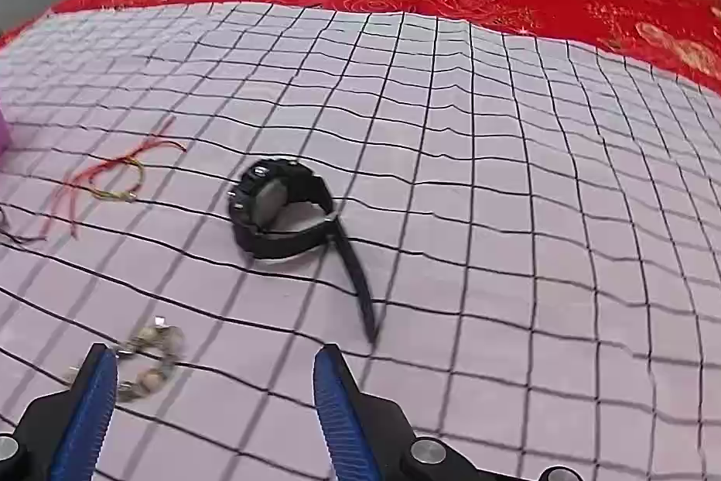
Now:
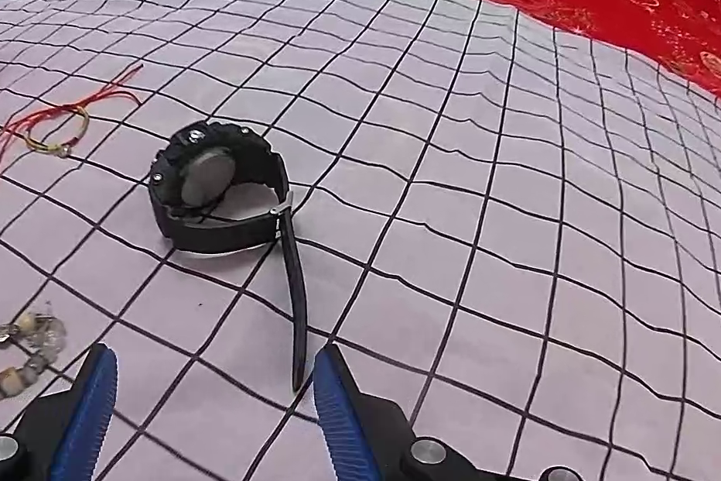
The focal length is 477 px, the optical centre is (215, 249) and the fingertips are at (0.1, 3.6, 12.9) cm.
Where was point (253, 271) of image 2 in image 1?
[319, 266]
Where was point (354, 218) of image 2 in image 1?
[380, 217]
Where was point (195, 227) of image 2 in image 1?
[270, 239]
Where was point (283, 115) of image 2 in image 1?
[305, 146]
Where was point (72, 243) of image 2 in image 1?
[166, 268]
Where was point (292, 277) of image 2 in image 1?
[349, 265]
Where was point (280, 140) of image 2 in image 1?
[313, 166]
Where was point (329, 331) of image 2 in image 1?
[384, 298]
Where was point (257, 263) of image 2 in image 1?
[319, 260]
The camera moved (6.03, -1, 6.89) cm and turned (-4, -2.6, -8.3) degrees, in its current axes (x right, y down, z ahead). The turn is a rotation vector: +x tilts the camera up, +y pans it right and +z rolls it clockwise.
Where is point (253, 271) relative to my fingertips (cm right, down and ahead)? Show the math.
In image 1: (319, 266)
Lens distortion: small
Corrected for the turn = (319, 266) rotated by (4, 2.6, 8.3) degrees = (341, 249)
Parallax in x = 341 − 253 = 88 px
Pixels from centre = 341 − 215 = 126 px
Depth = (focal length × move right − pixels from centre × move ahead) ÷ parallax = (477 × 6.03 − 126 × 6.89) ÷ 88 = (2876.31 − 868.14) ÷ 88 = 2008.17 ÷ 88 = 22.8 cm
Right of the camera = (x − centre x) × depth ÷ focal length = (253 − 215) × 22.8 ÷ 477 = 1.8 cm
Down from the camera = (y − centre y) × depth ÷ focal length = (271 − 249) × 22.8 ÷ 477 = 1.1 cm
From the fingertips = (right, down, depth) − fingertips = (1.8, 1.1, 22.8) − (0.1, 3.6, 12.9) = (1.7, -2.5, 9.9) cm
Between the fingers? no
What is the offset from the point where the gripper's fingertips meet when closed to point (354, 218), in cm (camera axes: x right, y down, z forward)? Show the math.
In image 1: (380, 217)
Lens distortion: too large to triangulate
Depth by eye ≈ 24.1 cm
Right of the camera ≈ 7.3 cm
Down from the camera ≈ -1.6 cm
From the fingertips = (right, down, depth) − fingertips = (7.3, -1.6, 24.1) − (0.1, 3.6, 12.9) = (7.2, -5.2, 11.2) cm
Between the fingers? no
